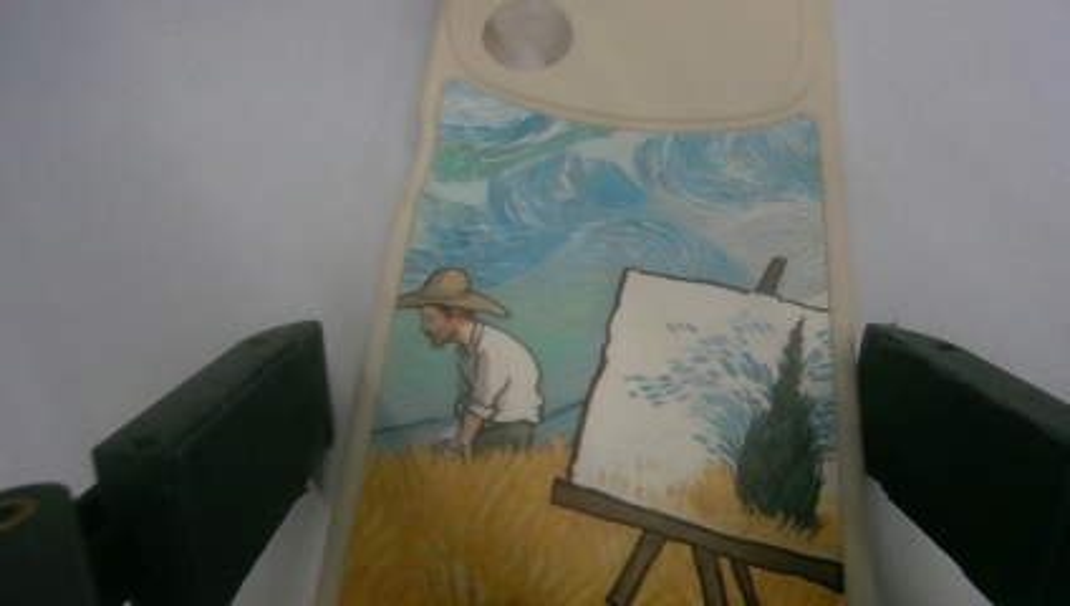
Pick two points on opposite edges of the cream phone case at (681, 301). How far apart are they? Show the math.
True span ≈ 8.2 cm
Edge pixels: (379, 301), (849, 301)
Apparent span = 849 − 379 = 470 px
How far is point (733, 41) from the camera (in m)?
0.112
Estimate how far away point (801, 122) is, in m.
0.106
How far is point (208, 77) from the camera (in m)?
0.123
